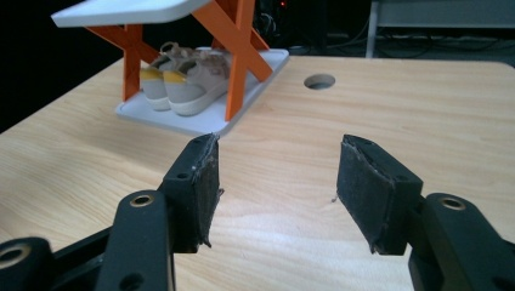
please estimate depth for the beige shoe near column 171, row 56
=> 42.5 centimeters
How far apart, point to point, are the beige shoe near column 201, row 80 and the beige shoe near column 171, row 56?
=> 8.4 centimeters
